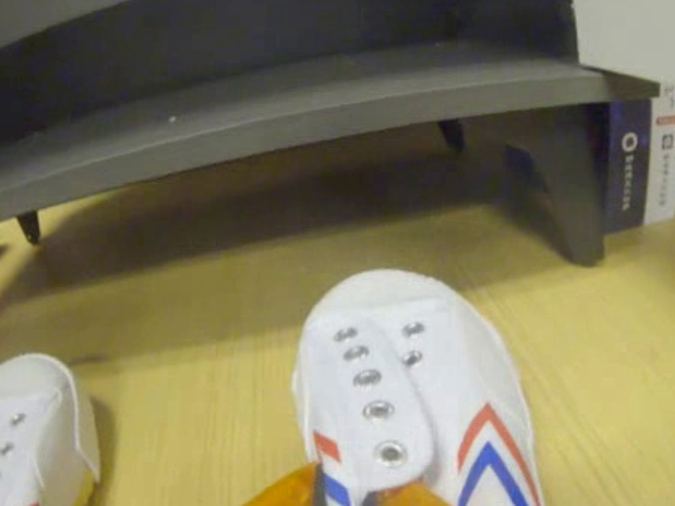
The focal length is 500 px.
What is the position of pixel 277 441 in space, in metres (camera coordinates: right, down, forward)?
(-0.026, 0.093, 0.195)

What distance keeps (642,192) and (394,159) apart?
247mm

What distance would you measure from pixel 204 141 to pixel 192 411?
143 mm

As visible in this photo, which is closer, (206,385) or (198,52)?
(206,385)

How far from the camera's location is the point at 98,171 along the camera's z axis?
19.0 cm

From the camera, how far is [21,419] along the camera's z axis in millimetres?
160

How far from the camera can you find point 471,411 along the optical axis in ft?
0.462

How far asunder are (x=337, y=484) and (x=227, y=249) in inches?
10.19

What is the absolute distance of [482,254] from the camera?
0.303m

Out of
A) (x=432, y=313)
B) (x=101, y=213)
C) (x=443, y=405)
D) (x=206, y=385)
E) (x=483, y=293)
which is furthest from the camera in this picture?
(x=101, y=213)

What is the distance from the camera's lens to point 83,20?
0.372m

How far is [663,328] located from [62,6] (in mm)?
569

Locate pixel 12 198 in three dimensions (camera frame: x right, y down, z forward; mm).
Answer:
(-154, -31, 191)

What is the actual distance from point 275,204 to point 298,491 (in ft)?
1.062

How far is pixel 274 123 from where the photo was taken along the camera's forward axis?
19.3 centimetres

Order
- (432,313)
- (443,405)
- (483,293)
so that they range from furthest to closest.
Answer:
(483,293), (432,313), (443,405)

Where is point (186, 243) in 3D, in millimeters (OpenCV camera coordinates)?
(-121, -9, 374)

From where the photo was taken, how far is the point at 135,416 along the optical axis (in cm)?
21.6

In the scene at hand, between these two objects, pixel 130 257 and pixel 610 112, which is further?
pixel 130 257

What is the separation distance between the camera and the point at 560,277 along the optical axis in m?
0.270

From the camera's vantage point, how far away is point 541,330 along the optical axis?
235mm

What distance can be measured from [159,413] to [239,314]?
0.283 ft

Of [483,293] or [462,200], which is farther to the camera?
[462,200]
